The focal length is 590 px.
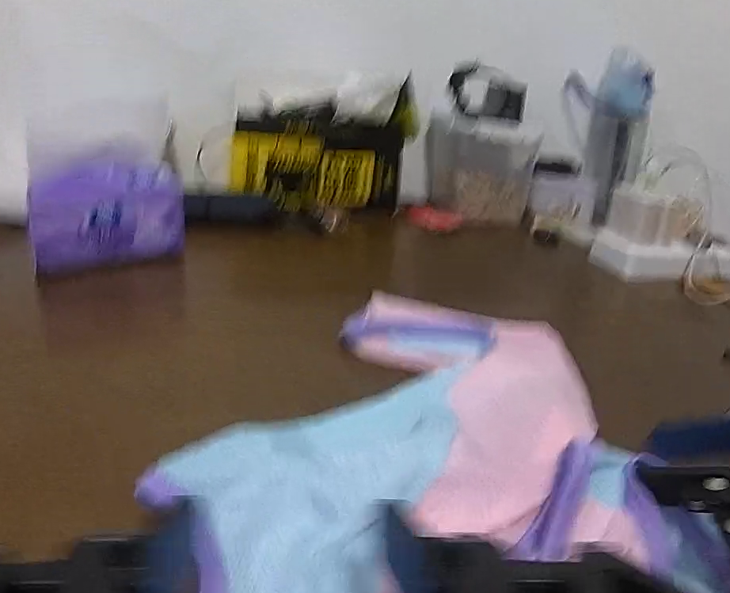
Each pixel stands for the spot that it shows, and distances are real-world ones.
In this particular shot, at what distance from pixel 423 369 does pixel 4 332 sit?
28.4cm

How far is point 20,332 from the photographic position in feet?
1.17

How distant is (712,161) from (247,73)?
73.1 cm

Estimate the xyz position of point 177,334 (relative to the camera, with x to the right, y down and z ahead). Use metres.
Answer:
(-0.122, 0.024, 0.374)

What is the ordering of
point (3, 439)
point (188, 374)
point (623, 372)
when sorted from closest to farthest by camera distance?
point (3, 439) < point (188, 374) < point (623, 372)

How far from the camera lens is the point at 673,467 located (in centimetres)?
23.1

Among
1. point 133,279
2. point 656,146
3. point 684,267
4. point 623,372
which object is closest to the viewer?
point 623,372

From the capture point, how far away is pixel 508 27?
71.1 centimetres

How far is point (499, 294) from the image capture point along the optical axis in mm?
499

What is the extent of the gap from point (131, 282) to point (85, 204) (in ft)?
0.25

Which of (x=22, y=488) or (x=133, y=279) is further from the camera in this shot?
(x=133, y=279)

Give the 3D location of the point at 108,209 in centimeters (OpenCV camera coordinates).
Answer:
(-20.9, -7.6, 45.4)

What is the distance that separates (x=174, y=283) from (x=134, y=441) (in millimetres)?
204

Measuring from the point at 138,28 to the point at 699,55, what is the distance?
2.631 ft

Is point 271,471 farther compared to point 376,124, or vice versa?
point 376,124

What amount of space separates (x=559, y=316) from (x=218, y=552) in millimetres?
349

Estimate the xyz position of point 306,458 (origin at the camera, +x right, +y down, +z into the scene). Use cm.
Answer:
(-2.5, 7.1, 25.3)

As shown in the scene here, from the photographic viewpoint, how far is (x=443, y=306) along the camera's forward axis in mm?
460

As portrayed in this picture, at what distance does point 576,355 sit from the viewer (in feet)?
1.33

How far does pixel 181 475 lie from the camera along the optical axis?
239mm

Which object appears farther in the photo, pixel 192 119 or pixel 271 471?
pixel 192 119

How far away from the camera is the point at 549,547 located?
0.20 metres

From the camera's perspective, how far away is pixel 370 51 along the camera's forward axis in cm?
69.3
